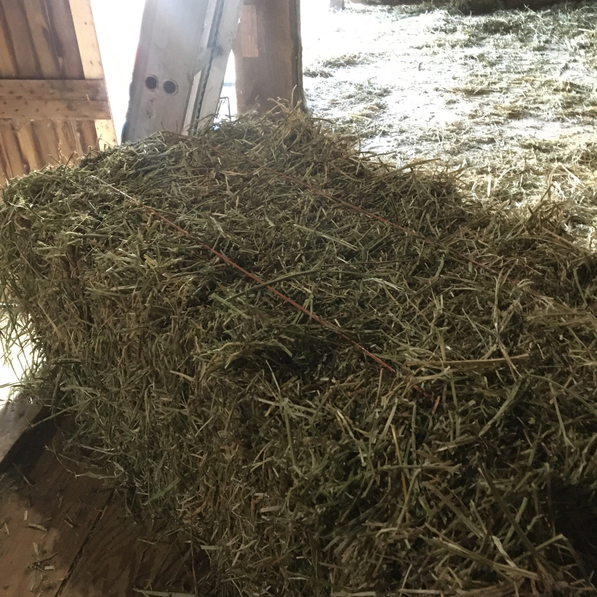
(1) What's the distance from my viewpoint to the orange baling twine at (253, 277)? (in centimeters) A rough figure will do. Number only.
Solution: 111
